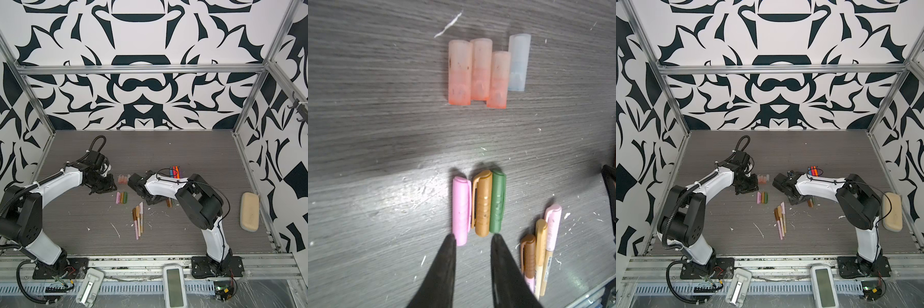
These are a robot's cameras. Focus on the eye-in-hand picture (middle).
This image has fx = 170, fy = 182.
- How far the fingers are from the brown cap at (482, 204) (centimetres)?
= 5.5
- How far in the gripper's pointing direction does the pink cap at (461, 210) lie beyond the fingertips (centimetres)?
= 4.2
